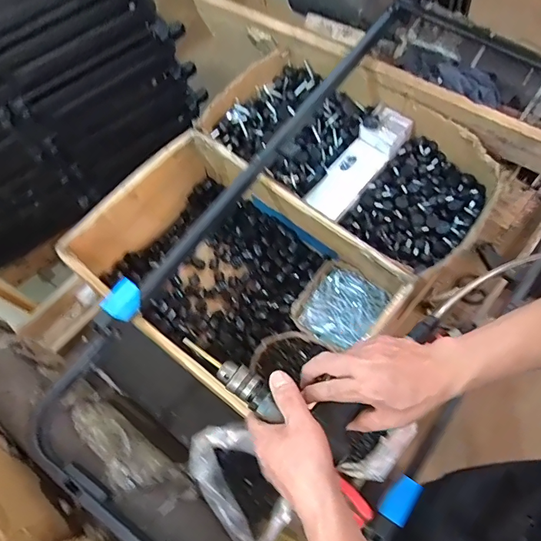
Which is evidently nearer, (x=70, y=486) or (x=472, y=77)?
(x=70, y=486)

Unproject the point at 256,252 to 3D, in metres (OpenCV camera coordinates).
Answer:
(-0.024, -0.031, 0.877)

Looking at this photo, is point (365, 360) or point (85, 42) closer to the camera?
point (365, 360)

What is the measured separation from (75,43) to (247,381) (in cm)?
127.1

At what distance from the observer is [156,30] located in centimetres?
141.5

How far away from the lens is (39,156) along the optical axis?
1380 millimetres

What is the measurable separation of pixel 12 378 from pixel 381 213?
0.715 meters

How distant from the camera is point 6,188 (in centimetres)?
165.2

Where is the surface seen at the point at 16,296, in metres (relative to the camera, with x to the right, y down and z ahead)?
(-0.746, 0.092, 1.340)

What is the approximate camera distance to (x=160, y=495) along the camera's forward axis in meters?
0.574

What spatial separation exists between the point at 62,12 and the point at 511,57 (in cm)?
114.2

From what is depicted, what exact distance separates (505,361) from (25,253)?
173.1cm

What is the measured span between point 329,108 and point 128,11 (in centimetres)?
73.4

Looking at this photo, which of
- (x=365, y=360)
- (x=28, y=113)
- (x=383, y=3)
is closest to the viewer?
(x=365, y=360)

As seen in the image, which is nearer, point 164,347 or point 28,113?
point 164,347

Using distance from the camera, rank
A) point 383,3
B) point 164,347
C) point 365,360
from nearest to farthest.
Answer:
1. point 365,360
2. point 164,347
3. point 383,3

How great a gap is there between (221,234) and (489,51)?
2.076ft

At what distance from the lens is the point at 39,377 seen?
65.1 centimetres

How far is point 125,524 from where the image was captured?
0.525m

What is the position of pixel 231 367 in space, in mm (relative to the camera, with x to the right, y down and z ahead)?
(-43, 112, 470)

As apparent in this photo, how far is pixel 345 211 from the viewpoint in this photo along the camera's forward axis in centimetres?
88.5

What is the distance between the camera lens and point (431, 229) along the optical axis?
0.836 meters

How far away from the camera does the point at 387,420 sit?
43.4cm
